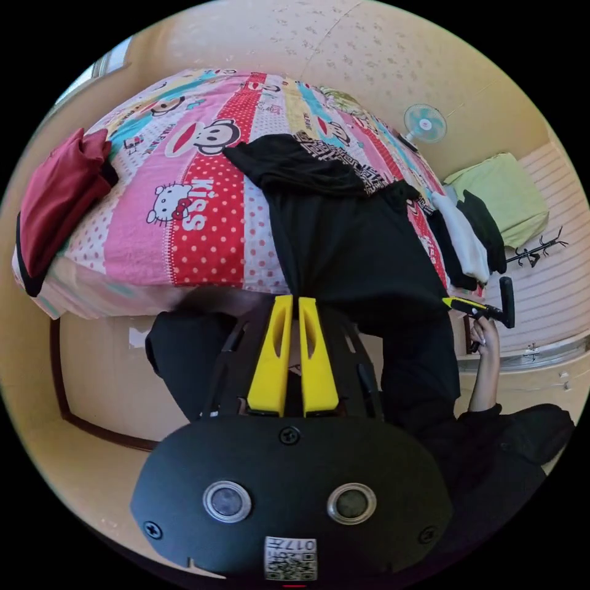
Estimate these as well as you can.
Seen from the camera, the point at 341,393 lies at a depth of 65 millimetres.
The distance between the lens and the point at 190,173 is 216 millimetres.
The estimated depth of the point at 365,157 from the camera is 494 millimetres.
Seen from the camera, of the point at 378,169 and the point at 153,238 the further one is the point at 378,169.
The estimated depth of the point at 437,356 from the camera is 360 millimetres.
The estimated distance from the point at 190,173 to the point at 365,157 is 615 millimetres.
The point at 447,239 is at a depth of 477 millimetres.
